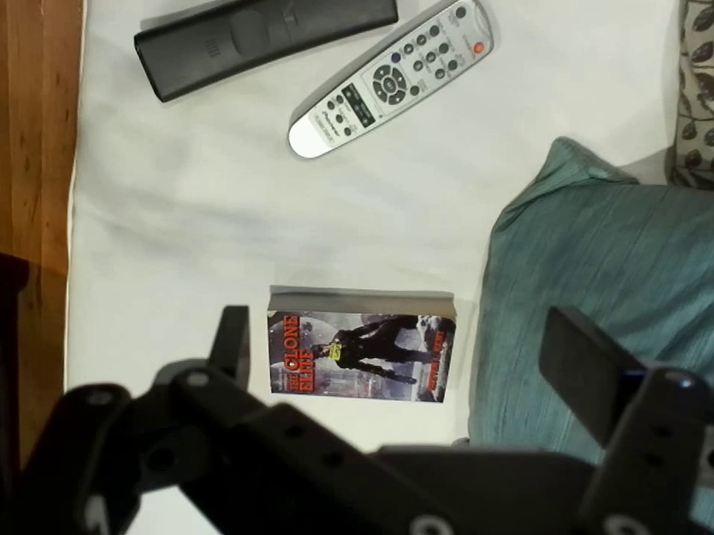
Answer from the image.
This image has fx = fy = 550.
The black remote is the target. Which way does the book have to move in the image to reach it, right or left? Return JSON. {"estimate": "left"}
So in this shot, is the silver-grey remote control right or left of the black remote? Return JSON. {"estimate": "right"}
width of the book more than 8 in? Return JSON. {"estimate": false}
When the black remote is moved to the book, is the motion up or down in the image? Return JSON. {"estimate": "down"}
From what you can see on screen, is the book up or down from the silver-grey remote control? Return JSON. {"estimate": "down"}
